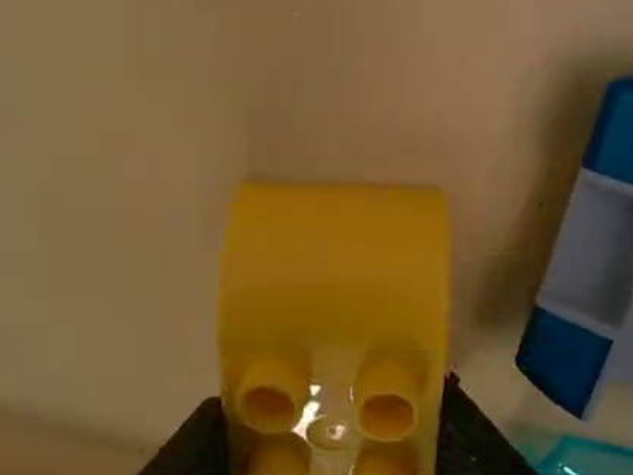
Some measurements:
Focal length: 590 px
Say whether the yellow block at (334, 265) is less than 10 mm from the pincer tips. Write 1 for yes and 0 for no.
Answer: 0
